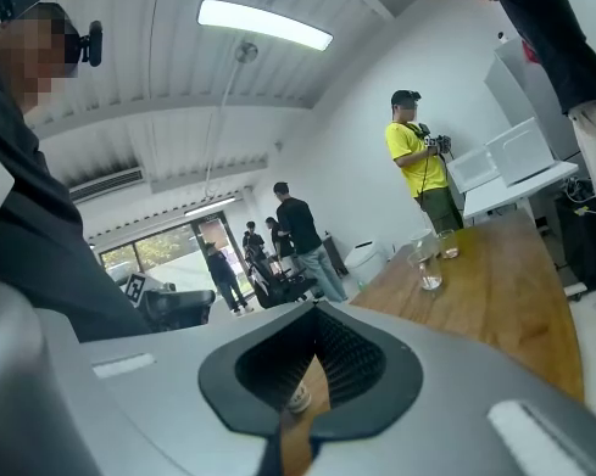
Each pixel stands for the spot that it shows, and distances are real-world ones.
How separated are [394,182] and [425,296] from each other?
1.94 metres

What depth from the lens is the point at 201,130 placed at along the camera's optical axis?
2.22 m

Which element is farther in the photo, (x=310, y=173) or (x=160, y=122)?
(x=310, y=173)

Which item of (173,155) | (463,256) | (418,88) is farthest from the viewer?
(173,155)

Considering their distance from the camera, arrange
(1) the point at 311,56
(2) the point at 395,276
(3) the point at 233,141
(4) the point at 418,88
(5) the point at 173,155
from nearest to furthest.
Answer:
1. (2) the point at 395,276
2. (4) the point at 418,88
3. (1) the point at 311,56
4. (5) the point at 173,155
5. (3) the point at 233,141

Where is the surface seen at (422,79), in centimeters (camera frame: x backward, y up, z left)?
(-118.0, 157.3, -124.5)

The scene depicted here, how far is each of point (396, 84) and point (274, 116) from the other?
1921 millimetres

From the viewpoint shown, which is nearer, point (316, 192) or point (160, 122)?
point (160, 122)

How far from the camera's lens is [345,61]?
1674 millimetres

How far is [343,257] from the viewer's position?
326.7cm

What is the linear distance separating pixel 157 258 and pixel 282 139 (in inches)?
165.45

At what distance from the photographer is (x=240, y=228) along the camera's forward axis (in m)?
5.34

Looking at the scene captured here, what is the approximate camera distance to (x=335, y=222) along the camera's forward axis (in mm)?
3068

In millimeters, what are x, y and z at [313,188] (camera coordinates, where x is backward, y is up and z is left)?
(-3157, 888, -277)

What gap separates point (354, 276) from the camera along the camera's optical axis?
225.7 cm

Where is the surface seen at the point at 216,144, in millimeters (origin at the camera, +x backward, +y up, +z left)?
(-2671, 1507, 1384)

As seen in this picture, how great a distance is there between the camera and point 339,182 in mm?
2654

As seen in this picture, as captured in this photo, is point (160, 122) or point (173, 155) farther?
point (173, 155)

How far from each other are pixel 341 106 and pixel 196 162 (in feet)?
8.58

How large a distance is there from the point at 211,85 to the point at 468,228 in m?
2.58

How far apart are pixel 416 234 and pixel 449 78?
1.79 meters

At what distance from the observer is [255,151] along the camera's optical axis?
11.481ft

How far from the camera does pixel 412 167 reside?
1.18 m
